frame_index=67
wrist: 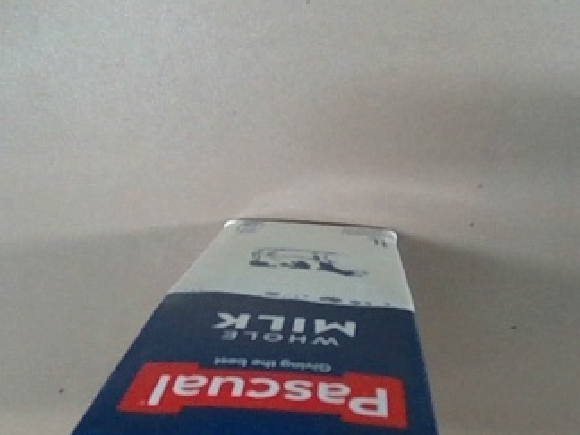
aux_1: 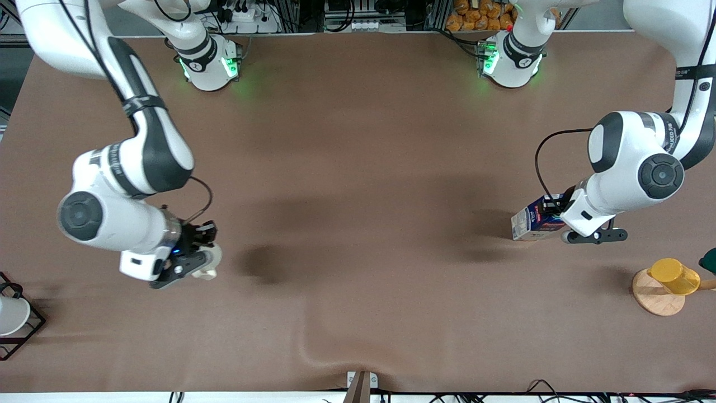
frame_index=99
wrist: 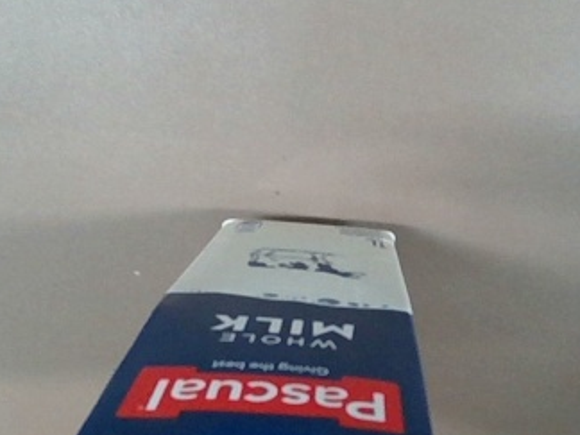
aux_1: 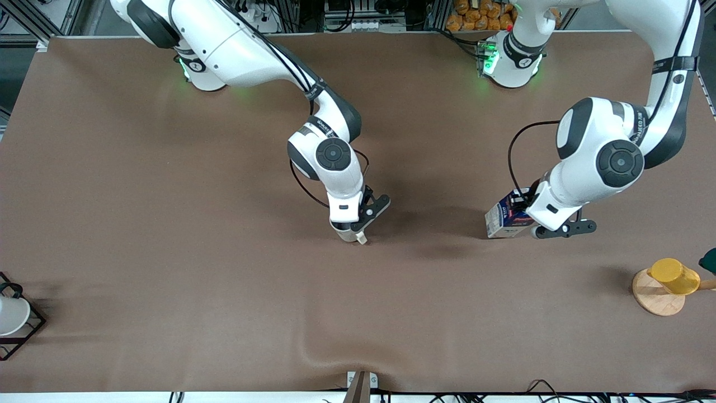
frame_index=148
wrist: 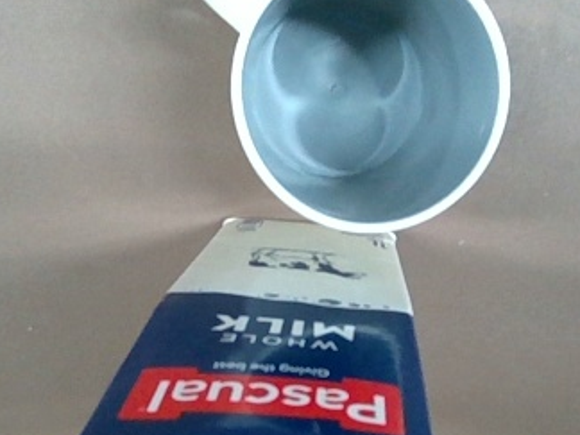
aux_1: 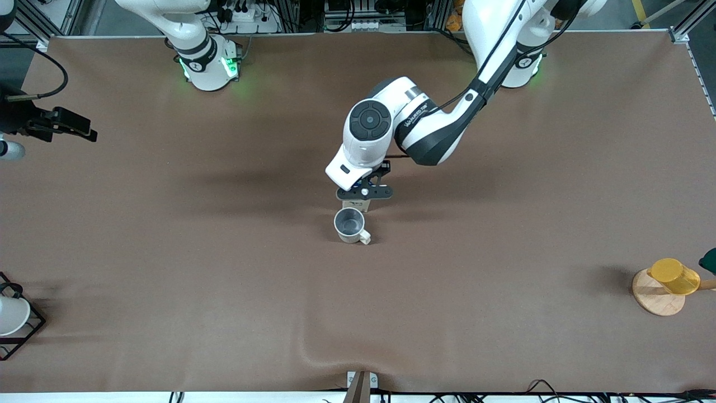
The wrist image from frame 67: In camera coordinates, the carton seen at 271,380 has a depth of 14.2 centimeters.
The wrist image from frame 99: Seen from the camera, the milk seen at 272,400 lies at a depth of 13.5 centimeters.
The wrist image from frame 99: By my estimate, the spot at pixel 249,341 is 16.3 centimeters from the camera.
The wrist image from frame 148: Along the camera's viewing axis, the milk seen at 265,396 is 13.8 centimeters out.
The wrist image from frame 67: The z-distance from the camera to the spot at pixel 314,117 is 29.7 centimeters.
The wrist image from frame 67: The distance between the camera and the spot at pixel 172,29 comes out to 29.4 centimeters.
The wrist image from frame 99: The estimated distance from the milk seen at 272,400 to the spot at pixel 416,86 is 21.8 centimeters.
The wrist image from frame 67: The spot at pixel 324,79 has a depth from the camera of 29.3 centimeters.
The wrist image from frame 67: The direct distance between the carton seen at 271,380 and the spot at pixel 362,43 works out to 18.3 centimeters.
